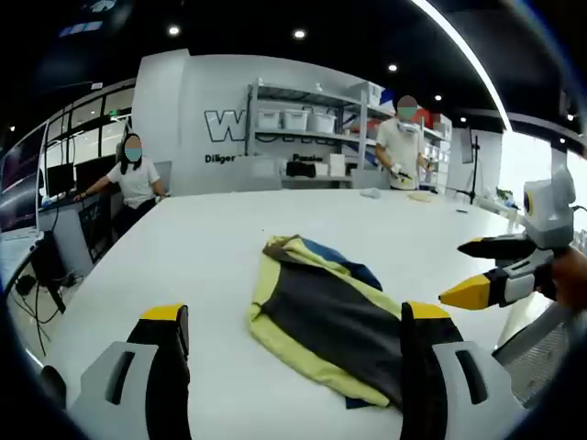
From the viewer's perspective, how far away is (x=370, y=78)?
2.81m

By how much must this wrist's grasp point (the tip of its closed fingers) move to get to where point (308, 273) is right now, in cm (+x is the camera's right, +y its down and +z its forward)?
(2.3, 4.9, 22.6)

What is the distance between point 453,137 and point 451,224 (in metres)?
5.31

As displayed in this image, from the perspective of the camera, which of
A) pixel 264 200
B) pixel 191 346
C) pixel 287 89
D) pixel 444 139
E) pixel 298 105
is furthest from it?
pixel 444 139

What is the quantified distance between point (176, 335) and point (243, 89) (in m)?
2.94

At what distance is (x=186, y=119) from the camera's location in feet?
6.72

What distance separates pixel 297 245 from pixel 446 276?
364mm

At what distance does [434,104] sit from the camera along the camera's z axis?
3.30 metres

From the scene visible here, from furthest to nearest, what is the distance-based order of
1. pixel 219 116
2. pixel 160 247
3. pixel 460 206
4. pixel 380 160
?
pixel 219 116
pixel 380 160
pixel 460 206
pixel 160 247

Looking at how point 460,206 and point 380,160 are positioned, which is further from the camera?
point 380,160

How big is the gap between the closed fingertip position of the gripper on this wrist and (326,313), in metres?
0.15

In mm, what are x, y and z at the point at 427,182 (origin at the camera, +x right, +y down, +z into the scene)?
(2490, -703, 3077)

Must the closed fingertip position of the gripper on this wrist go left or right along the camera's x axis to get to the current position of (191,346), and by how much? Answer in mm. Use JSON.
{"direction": "left", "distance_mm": 134}

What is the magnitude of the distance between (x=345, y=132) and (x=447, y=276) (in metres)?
2.58

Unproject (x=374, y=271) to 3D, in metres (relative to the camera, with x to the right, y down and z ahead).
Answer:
(0.161, 0.109, 0.375)

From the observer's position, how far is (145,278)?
0.948ft

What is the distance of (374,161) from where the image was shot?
3.27 m

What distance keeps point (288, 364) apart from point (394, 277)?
0.911ft

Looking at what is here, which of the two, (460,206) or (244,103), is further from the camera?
(244,103)

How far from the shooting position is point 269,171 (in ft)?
6.24

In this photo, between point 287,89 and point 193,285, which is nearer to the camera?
point 193,285

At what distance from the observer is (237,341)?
0.678ft

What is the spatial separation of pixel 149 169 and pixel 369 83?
122.24 inches

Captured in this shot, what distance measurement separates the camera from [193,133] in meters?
2.15

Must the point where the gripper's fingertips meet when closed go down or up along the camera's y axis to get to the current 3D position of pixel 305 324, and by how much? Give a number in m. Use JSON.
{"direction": "down", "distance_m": 0.090}

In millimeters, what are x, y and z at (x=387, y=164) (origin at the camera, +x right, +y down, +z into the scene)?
(756, -463, 1471)

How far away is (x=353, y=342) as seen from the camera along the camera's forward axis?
0.20 metres
